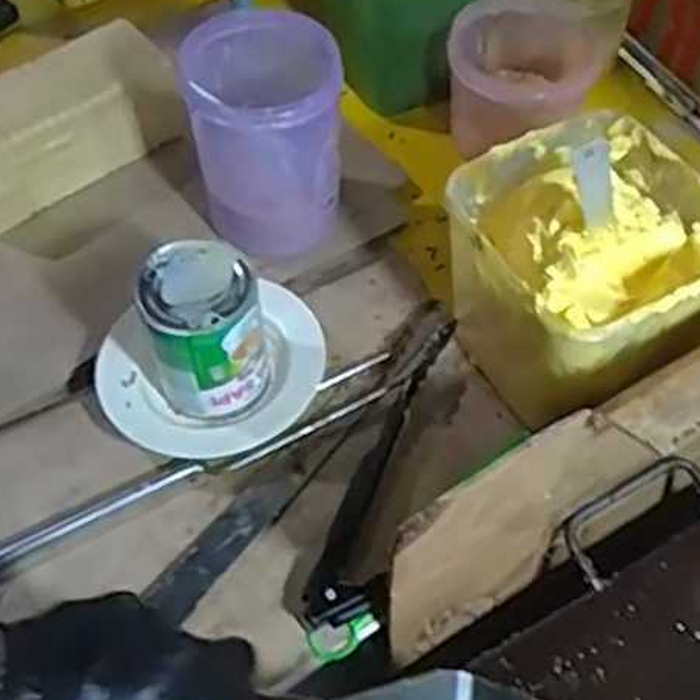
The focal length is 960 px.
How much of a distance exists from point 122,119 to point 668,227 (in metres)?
0.431

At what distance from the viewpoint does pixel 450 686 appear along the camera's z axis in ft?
1.627

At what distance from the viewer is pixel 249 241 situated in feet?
2.443

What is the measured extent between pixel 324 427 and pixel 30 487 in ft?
0.618

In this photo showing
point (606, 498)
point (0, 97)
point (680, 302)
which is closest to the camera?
point (680, 302)

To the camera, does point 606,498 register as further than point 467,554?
Yes

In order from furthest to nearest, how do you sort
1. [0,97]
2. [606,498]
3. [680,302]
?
[0,97]
[606,498]
[680,302]

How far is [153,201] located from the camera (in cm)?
77.8

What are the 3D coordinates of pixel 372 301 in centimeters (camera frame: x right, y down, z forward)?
(1.9, -3.8, 72.5)

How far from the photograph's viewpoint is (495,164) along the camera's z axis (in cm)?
61.4

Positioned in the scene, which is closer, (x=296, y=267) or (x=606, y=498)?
(x=606, y=498)

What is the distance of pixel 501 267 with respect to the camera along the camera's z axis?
57.6 centimetres

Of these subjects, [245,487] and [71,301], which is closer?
[245,487]

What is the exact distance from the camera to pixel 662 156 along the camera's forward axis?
2.027 feet

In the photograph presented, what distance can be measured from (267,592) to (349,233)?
318 mm

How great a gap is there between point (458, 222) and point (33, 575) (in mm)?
334

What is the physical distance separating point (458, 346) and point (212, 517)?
20.4 centimetres

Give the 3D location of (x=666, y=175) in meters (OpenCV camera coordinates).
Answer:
(0.214, -0.118, 0.619)

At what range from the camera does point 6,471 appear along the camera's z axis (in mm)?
656

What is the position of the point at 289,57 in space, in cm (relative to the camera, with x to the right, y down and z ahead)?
(-4.4, -21.9, 71.0)

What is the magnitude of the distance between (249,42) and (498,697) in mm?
470

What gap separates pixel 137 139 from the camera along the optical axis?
31.34 inches

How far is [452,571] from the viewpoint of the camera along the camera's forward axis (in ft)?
1.853
